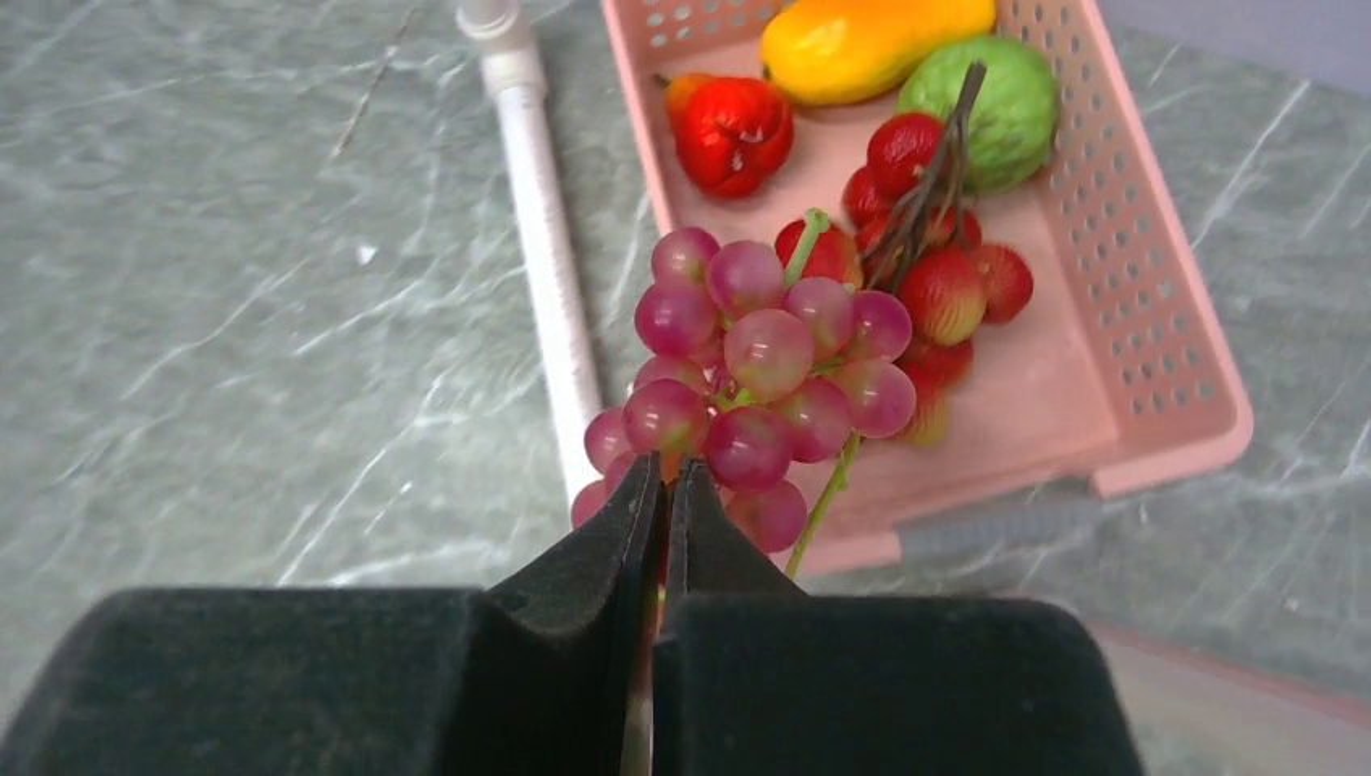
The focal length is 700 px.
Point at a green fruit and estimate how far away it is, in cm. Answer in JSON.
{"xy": [1016, 109], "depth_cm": 31.1}
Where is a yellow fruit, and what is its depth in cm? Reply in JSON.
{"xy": [844, 47], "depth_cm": 34.4}
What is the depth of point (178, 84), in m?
0.42
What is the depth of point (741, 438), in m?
0.15
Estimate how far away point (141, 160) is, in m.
0.42
